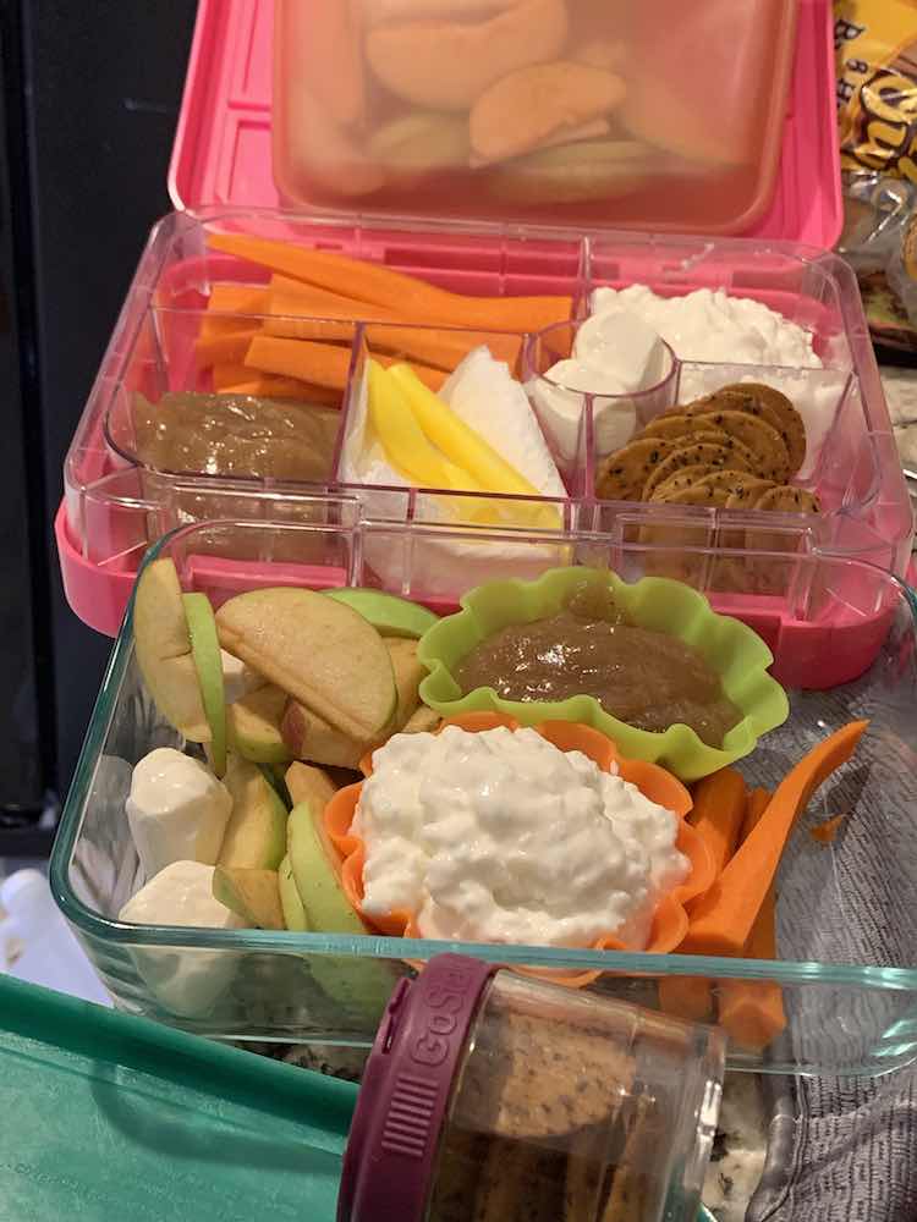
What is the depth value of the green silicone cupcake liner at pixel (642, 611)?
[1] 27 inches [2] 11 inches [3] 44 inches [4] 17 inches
[4]
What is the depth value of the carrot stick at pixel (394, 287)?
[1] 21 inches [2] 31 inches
[1]
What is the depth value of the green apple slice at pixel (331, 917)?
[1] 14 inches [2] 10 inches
[1]
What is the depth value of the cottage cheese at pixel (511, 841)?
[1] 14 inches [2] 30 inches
[1]
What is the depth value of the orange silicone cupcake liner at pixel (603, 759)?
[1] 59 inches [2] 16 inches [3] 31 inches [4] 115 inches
[2]
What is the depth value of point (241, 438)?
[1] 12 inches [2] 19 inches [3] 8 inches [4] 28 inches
[2]
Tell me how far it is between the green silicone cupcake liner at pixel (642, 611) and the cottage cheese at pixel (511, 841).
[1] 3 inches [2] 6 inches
[1]
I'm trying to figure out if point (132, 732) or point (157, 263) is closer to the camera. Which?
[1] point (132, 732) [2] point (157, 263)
[1]
